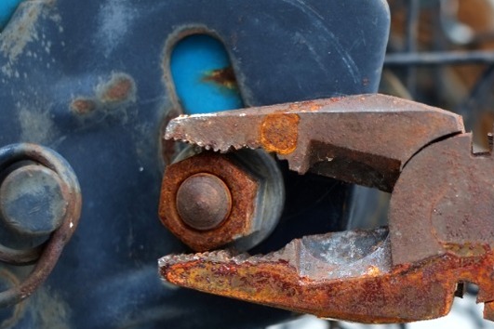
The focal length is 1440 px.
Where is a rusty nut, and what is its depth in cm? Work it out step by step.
Location: (207, 201)
Opposite edges: (159, 198), (255, 203)
Size in pixels = sqrt((255 - 159)**2 + (203 - 198)**2) = 96 px
True size ~ 1.6 cm
Depth = focal length * true size / size in pixels = 1440 * 1.6 / 96 = 24.0 cm
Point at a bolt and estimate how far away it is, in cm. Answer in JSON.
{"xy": [204, 202], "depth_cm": 24.4}
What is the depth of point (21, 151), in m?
0.24
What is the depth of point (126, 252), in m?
0.27
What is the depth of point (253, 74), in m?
0.26
